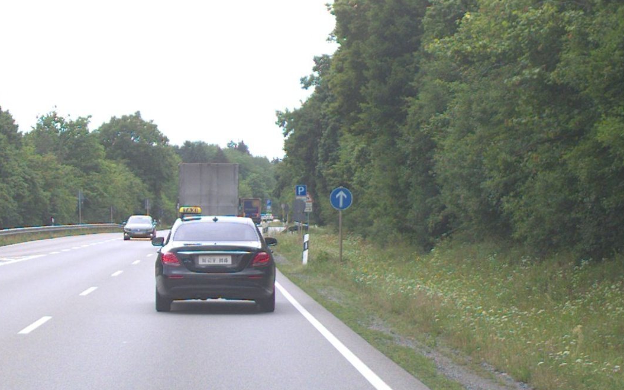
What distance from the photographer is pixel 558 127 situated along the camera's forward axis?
3607cm

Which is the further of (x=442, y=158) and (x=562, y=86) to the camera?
(x=442, y=158)

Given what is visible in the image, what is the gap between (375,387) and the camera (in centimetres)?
1800

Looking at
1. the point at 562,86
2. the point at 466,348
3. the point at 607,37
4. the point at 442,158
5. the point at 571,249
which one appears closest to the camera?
the point at 466,348

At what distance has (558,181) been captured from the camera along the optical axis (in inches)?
1467

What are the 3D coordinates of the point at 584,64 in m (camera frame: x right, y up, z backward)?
(4.26, 2.02, -32.05)

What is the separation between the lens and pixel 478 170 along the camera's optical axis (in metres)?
46.4

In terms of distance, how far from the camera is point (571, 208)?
36.6m

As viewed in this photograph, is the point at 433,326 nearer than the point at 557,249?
Yes

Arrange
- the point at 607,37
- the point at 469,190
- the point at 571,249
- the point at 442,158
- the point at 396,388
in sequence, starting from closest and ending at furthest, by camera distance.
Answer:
the point at 396,388 < the point at 607,37 < the point at 571,249 < the point at 469,190 < the point at 442,158

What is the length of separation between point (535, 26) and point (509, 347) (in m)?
12.1

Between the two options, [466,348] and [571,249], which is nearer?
[466,348]

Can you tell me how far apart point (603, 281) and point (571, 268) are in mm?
3852

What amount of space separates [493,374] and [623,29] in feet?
38.3

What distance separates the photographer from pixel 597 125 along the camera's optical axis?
32.1m

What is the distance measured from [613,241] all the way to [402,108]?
26187mm

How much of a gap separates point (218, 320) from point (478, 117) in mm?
18637

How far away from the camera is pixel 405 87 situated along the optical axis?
60604 millimetres

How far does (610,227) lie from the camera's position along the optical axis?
34269mm

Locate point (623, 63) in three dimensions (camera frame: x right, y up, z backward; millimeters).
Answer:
(4416, 1853, -29002)

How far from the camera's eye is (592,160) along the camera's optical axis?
31.4 metres

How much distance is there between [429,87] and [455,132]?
5.78 metres

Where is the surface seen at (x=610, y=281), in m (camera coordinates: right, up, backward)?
(4.90, -1.42, -33.56)
